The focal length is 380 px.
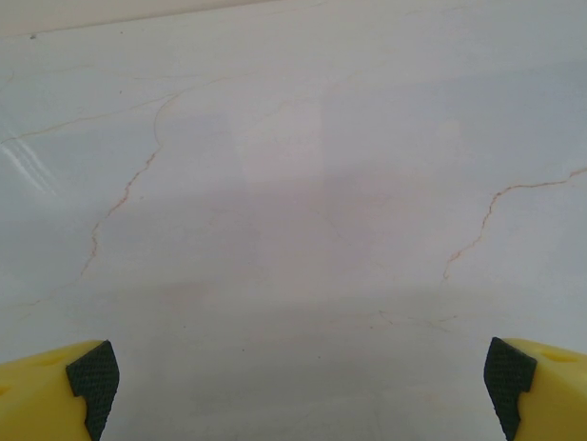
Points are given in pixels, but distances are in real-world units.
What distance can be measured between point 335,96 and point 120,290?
189mm

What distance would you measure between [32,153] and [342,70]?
23.5cm

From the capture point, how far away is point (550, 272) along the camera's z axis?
0.552 feet

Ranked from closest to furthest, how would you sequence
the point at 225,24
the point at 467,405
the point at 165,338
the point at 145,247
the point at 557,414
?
the point at 557,414, the point at 467,405, the point at 165,338, the point at 145,247, the point at 225,24

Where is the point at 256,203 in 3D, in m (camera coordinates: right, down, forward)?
(-0.021, -0.010, 0.212)

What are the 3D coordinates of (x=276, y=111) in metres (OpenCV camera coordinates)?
(-0.012, -0.077, 0.264)

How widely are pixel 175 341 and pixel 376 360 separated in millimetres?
87

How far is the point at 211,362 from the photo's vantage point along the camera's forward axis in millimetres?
158

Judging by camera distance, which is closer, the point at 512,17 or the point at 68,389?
the point at 68,389

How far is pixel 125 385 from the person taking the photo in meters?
0.155

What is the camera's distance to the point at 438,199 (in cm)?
20.1

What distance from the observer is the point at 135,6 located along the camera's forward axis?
376 mm

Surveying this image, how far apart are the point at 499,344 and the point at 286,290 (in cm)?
10.2

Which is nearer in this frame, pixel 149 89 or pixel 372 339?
pixel 372 339

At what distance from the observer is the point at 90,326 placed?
0.174 meters

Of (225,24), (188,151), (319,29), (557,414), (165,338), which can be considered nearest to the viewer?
(557,414)

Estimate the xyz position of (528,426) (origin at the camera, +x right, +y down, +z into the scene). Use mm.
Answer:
(50, 43, 78)

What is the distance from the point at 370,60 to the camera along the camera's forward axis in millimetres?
295

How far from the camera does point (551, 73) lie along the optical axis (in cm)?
26.1

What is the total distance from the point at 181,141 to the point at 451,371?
208 mm

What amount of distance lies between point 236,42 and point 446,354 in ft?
0.998

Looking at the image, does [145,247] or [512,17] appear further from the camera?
[512,17]

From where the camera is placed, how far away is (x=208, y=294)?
0.178 m
